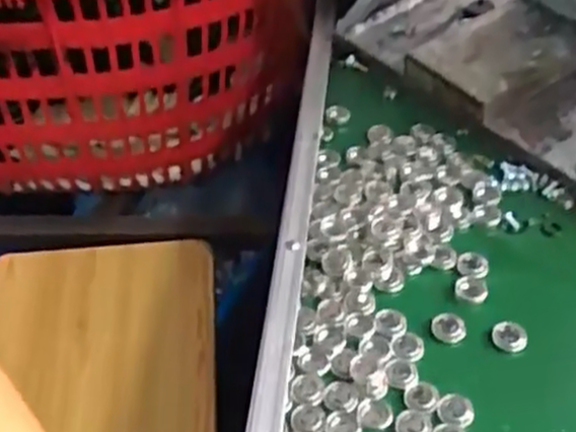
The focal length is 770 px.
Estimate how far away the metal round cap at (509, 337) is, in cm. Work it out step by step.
Endpoints: (490, 337), (528, 337)
Actual span: about 2.1 cm
Span in the image = 528 - 490 = 38 px
Depth = focal length * actual span / span in the image = 770 * 2.1 / 38 = 42.6 cm
